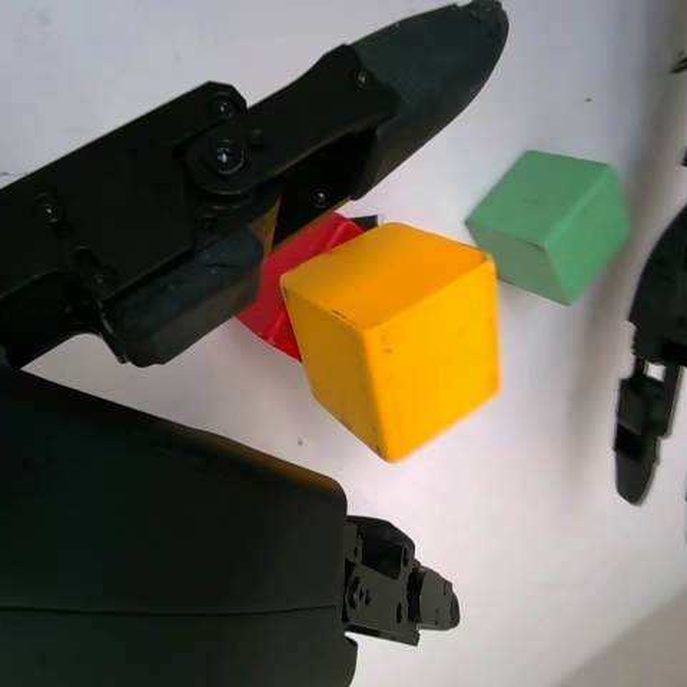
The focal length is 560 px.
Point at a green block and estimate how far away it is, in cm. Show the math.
Location: (551, 225)
Edge pixels: (505, 279), (604, 164)
Size in pixels = √((604 - 505)² + (279 - 164)²) = 152 px
Real size ≈ 6.8 cm
Depth = focal length × real size / size in pixels = 560 × 6.8 / 152 = 25.1 cm
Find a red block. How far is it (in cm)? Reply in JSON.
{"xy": [265, 318], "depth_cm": 18.9}
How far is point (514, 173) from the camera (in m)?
0.27
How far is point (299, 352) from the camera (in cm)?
18.7
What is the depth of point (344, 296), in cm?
15.2
